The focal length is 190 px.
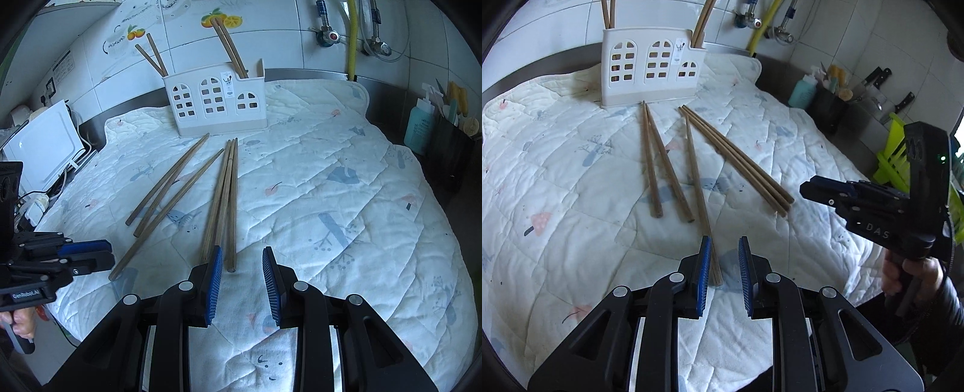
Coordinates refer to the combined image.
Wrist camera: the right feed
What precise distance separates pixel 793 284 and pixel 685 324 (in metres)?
0.083

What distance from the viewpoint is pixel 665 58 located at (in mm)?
238

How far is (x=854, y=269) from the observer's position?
173 mm

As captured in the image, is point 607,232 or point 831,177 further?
point 831,177

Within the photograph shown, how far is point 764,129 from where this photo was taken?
0.313m

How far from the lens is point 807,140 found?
33.9 centimetres

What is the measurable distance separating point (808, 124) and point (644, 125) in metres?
0.367

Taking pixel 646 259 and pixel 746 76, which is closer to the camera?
pixel 646 259

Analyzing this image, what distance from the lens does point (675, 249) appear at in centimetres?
14.1

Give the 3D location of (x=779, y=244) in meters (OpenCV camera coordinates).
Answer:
(0.053, 0.048, 0.170)

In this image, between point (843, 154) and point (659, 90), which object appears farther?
point (843, 154)

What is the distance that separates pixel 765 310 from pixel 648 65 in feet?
1.121

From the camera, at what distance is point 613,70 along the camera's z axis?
0.206 meters

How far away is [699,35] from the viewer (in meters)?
0.227

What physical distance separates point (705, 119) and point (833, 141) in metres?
0.357

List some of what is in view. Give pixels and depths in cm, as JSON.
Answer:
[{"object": "holder", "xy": [651, 69], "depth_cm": 24.2}, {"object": "quilt", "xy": [572, 187], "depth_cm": 14.2}]

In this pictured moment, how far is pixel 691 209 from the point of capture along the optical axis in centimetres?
16.8

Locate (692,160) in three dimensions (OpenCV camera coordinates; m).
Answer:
(-0.037, -0.039, 0.207)
